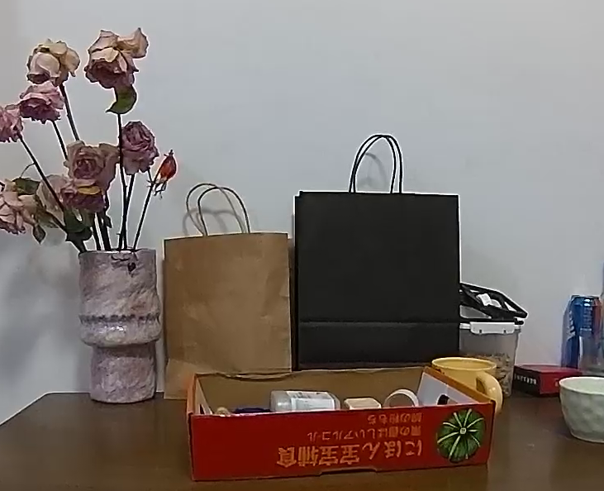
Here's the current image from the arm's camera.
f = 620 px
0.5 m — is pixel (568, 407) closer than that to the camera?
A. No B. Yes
A
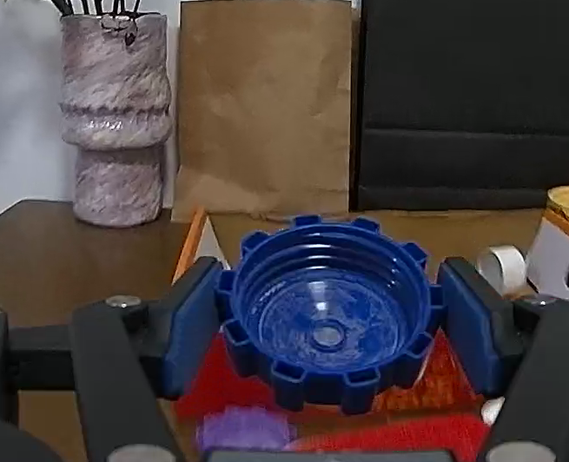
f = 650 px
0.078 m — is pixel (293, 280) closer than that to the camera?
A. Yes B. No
B
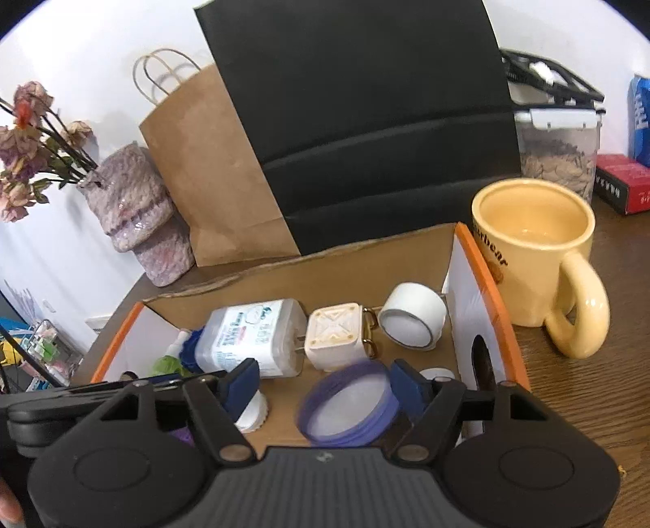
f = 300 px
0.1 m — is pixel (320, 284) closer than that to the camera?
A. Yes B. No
B
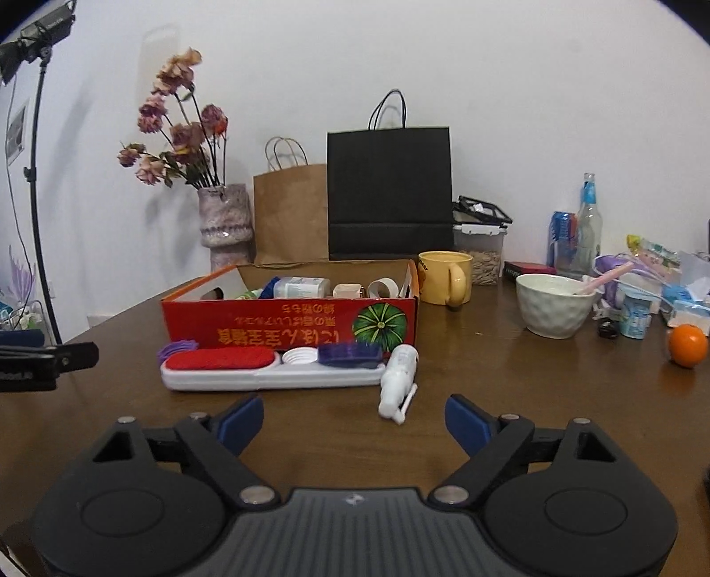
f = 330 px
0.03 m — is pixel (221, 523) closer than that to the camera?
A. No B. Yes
A
